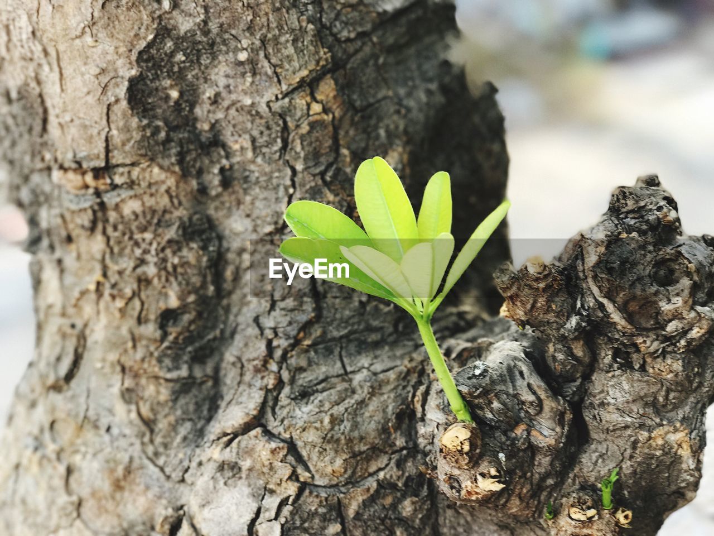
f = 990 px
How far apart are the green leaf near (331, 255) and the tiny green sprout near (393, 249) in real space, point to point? 2.2 cm.
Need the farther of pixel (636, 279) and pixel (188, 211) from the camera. Pixel (188, 211).
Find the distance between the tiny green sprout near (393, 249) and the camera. 35.5 cm.
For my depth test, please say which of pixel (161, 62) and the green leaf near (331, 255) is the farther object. Pixel (161, 62).
